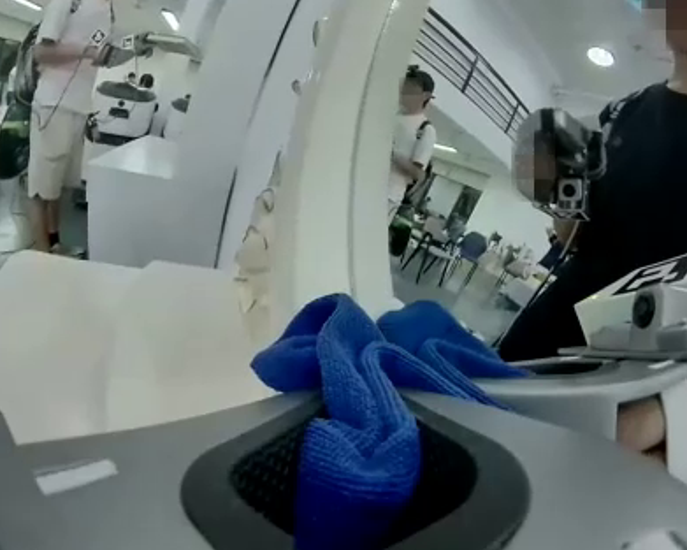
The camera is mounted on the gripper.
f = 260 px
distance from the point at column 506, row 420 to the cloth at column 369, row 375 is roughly 4 cm
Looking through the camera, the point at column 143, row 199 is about 88 cm away.
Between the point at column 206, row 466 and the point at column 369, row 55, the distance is 24 cm.
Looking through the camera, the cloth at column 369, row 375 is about 7 cm away.
